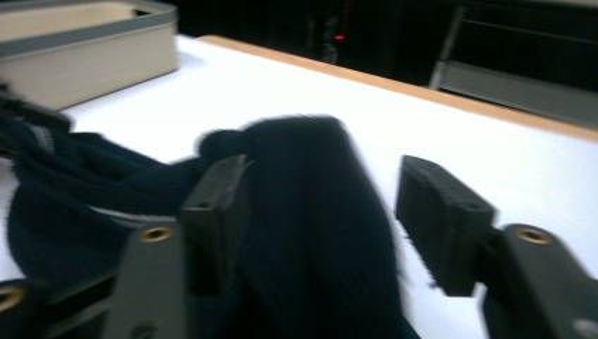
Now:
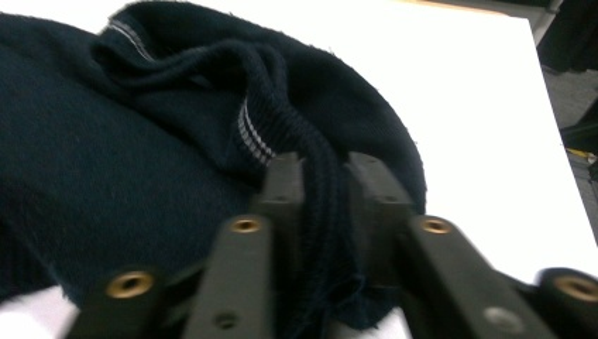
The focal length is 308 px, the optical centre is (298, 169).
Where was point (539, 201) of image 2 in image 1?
out of view
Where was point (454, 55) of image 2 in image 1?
[582, 199]
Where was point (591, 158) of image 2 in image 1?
out of view
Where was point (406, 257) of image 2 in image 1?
on the gripper
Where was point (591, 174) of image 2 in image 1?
out of view
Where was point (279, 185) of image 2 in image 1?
on the gripper
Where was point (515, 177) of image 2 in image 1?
out of view
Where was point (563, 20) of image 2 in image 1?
out of view
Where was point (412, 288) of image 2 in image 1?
on the gripper
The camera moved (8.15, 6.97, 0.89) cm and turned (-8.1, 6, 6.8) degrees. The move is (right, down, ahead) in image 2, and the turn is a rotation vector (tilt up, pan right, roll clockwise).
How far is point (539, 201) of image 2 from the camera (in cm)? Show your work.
Match in image 1: out of view, so can't triangulate
Depth ≈ 17.7 cm
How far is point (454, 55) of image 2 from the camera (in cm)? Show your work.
Match in image 1: (582, 199)
Lens distortion: small
With the camera's turn undone = (582, 199) rotated by (8.1, -6, -6.8) degrees = (527, 125)
Disparity in x = 527 − 454 = 73 px
Pixels from centre = 527 − 298 = 229 px
Depth = (focal length × move right − pixels from centre × move ahead) / disparity = (308 × 8.15 − 229 × 0.89) / 73 = (2510.2 − 203.81) / 73 = 2306.39 / 73 = 31.6 cm
